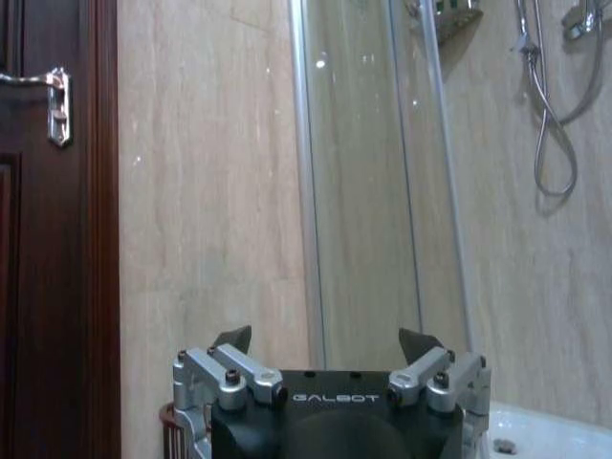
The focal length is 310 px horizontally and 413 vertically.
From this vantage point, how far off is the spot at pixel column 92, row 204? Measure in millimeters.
723 mm
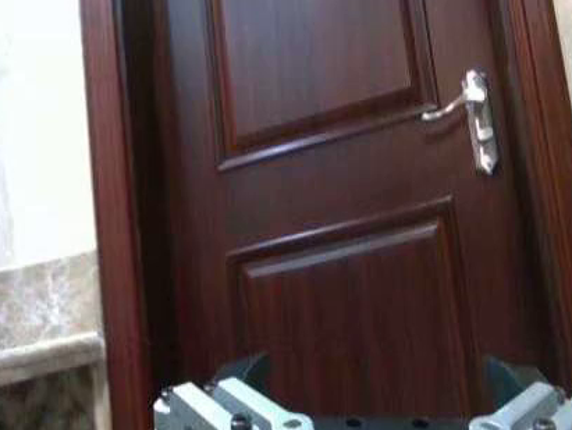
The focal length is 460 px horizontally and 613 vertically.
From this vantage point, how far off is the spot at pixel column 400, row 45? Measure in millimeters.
866 mm
